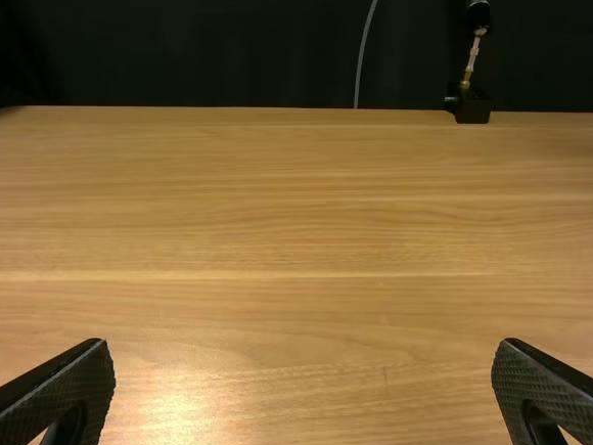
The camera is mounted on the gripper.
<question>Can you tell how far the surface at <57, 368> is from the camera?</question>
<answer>7.0 cm</answer>
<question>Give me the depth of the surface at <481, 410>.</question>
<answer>22.9 cm</answer>
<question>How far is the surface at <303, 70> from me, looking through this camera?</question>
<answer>60.8 cm</answer>
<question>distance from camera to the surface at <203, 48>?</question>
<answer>58.9 cm</answer>
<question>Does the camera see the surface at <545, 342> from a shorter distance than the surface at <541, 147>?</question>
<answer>yes</answer>
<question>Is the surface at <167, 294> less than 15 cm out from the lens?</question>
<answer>no</answer>
